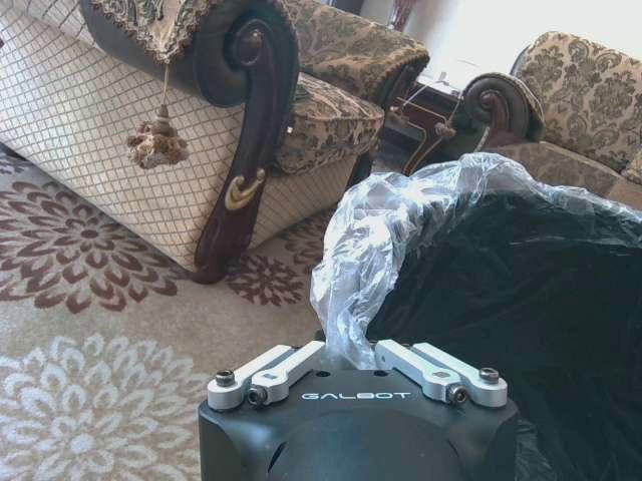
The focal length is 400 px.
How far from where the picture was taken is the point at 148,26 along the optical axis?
575mm

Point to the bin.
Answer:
(502, 302)

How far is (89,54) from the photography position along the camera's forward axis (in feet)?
2.867

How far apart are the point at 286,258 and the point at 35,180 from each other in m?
0.737

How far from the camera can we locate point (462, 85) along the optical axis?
72.86 inches

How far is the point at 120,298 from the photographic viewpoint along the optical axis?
2.817ft

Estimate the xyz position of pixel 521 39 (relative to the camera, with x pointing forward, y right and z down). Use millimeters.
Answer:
(2336, 1191, -1236)

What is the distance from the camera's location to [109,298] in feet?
2.783

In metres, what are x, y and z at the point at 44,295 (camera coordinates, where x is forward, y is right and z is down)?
(0.800, -0.564, 0.100)

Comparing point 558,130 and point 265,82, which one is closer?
point 265,82

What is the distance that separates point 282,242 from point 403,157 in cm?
161.1

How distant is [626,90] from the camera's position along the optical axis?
1.963 metres

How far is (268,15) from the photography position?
0.654 m

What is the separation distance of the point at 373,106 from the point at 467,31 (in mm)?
1642

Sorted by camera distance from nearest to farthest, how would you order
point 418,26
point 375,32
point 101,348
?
point 101,348 < point 375,32 < point 418,26

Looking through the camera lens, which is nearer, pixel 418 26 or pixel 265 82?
pixel 265 82

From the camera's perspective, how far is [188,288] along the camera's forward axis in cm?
94.8

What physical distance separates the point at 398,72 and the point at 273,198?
0.678m
